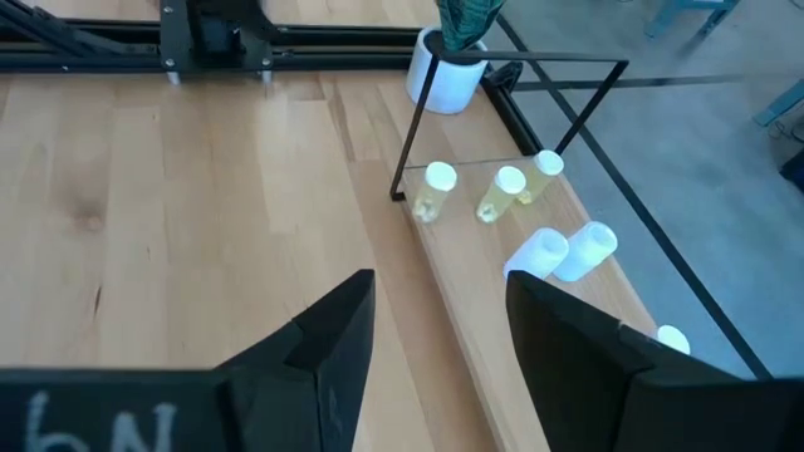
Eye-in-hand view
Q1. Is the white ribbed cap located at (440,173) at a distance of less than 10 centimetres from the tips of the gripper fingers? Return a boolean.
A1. false

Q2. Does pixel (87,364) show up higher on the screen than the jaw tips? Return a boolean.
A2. False.

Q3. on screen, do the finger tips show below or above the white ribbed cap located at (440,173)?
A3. In the image, the finger tips are below the white ribbed cap located at (440,173).

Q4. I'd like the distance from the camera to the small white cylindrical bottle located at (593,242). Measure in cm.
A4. 34.8 centimetres, roughly.

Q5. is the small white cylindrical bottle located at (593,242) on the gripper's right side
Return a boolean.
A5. true

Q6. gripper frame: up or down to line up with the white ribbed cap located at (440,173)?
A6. Move the gripper down.

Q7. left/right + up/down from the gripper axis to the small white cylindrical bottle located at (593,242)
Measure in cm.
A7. Shift 15.3 centimetres right and 8.3 centimetres down.

